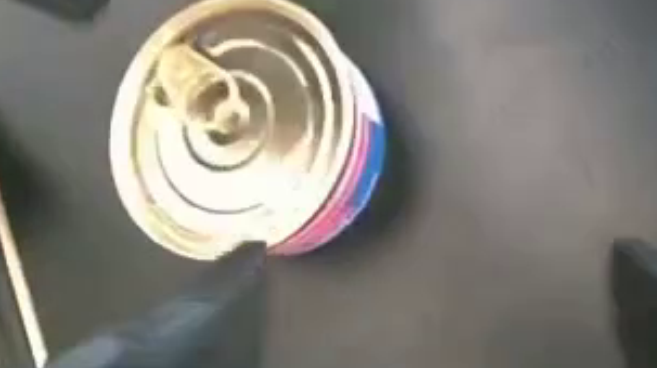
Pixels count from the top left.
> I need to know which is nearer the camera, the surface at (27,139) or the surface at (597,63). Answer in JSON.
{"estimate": "surface at (597,63)"}
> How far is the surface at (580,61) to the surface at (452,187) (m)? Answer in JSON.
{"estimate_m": 0.060}
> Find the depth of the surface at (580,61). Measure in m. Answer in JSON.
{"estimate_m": 0.225}
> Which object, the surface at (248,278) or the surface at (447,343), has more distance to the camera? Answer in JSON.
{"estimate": "surface at (447,343)"}
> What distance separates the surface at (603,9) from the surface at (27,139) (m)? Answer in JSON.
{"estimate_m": 0.244}
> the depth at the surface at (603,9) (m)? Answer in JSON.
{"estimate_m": 0.225}
